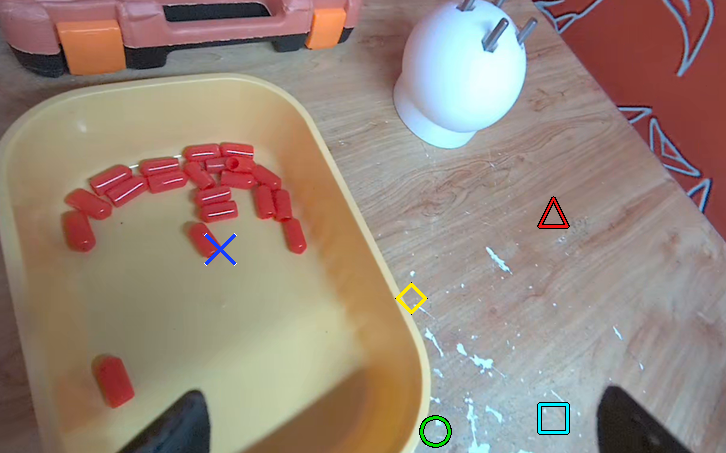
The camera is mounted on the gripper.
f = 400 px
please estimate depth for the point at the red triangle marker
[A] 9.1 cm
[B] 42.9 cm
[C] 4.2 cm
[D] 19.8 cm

[B]

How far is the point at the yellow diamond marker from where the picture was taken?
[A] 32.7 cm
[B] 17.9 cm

[A]

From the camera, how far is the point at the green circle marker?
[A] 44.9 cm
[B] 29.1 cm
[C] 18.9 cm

[B]

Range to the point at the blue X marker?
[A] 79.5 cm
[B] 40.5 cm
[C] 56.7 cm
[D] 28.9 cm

[D]

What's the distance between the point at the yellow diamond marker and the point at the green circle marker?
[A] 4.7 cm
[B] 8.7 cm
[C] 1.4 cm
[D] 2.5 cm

[B]

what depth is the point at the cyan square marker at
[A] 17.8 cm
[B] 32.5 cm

[B]

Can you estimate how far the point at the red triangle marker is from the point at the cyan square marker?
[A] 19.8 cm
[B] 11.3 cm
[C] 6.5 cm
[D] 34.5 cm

[A]

